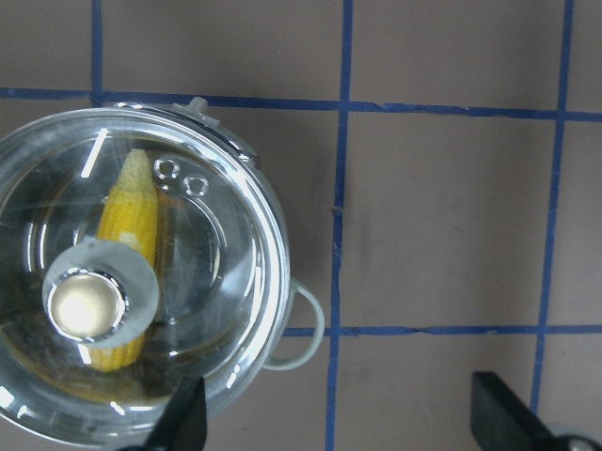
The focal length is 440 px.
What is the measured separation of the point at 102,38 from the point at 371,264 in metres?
0.346

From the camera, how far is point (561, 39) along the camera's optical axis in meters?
0.456

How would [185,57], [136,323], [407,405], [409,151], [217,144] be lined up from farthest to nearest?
[407,405] → [409,151] → [185,57] → [217,144] → [136,323]

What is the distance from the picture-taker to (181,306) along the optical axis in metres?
0.409

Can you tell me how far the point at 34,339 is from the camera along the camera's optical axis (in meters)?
0.340

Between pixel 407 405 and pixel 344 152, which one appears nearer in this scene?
pixel 344 152

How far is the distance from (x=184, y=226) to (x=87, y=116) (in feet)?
0.451

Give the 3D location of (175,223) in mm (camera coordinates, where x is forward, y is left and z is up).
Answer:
(402, 117, 2)

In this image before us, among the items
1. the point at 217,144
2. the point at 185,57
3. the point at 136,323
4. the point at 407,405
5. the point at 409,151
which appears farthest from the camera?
the point at 407,405

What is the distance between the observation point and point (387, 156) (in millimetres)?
453

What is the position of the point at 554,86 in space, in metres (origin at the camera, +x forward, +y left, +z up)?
(0.461, -0.266, 0.147)

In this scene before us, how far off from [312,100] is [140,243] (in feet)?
0.712

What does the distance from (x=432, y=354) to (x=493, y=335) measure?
0.237 ft

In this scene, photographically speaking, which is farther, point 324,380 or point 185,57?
point 324,380

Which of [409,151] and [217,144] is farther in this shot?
[409,151]

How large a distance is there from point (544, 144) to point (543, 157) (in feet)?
0.046

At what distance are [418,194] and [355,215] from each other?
71 mm

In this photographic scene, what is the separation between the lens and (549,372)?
1.633ft

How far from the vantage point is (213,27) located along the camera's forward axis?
0.424 m

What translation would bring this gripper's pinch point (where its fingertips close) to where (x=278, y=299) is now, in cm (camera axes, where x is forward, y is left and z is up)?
(16.8, 3.0, 0.2)

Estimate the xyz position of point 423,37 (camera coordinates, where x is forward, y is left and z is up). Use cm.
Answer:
(44.3, -12.2, 19.1)

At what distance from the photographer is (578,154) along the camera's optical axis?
472mm

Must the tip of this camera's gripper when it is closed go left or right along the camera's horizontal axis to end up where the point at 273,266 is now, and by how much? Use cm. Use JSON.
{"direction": "left", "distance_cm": 3.4}

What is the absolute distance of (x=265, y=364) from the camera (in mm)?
338

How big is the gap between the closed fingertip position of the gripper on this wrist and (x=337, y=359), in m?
0.325

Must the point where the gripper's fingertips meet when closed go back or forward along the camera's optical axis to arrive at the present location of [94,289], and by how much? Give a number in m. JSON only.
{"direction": "forward", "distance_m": 0.089}

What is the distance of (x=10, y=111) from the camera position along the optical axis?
416 mm
